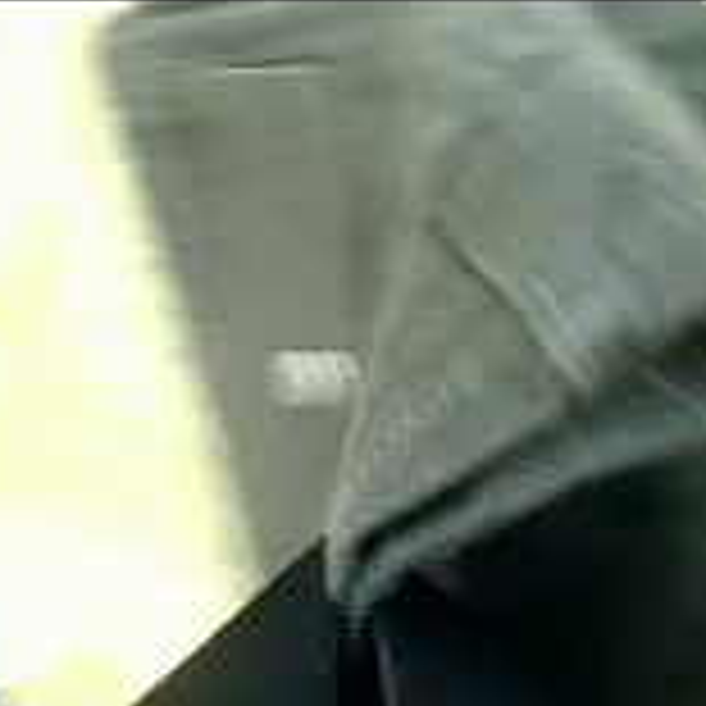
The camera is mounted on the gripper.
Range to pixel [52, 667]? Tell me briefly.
429 mm from the camera.
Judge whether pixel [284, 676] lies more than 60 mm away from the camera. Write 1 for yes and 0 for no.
1
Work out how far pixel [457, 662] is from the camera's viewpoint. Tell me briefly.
It's 119 mm away.
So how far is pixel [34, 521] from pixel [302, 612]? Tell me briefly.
Around 326 mm.
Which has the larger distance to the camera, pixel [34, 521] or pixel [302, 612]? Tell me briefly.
Pixel [34, 521] is the more distant one.
